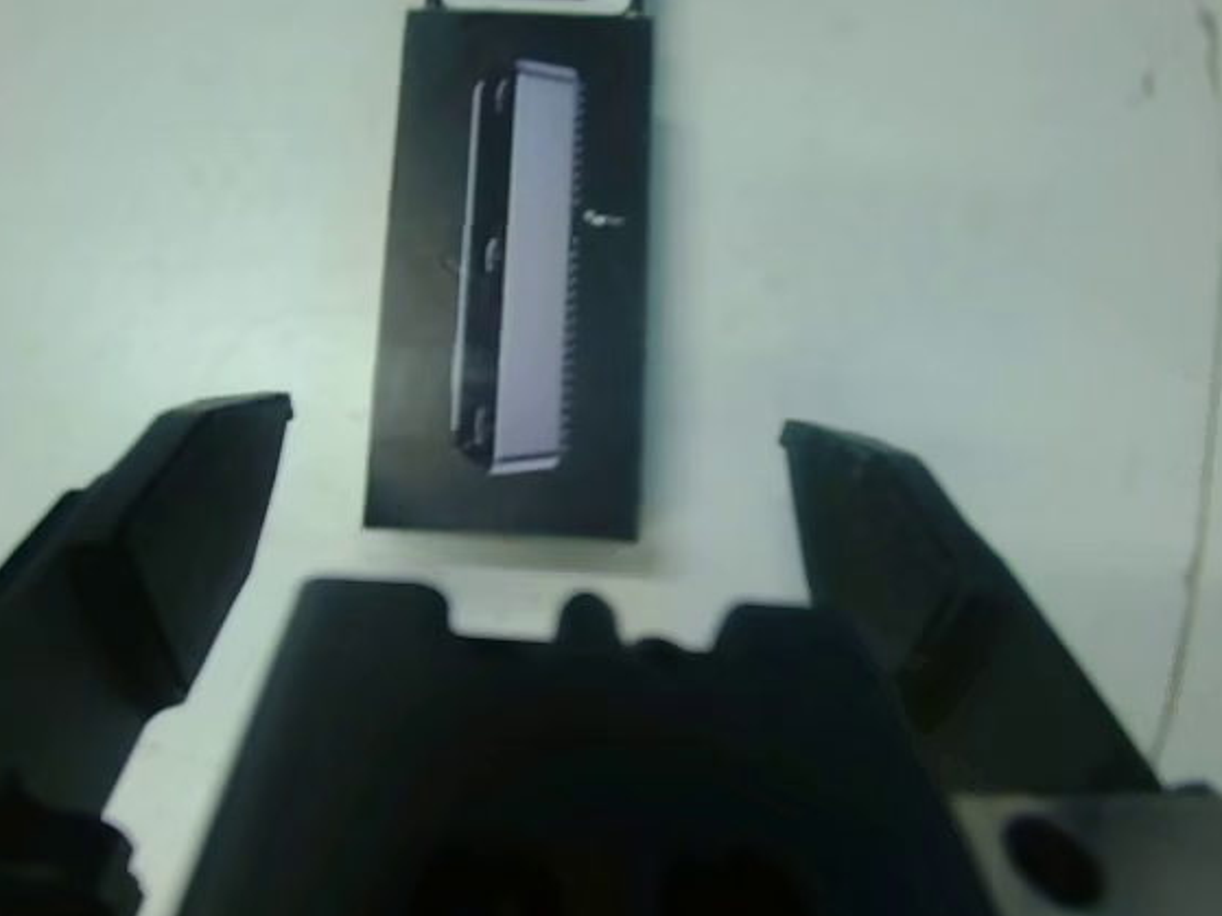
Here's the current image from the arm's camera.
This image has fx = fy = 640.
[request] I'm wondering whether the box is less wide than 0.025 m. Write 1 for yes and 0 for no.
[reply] 0
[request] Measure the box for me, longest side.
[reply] Estimated 0.11 m.
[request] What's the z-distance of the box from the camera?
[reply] It's roughly 0.13 m from the lens.
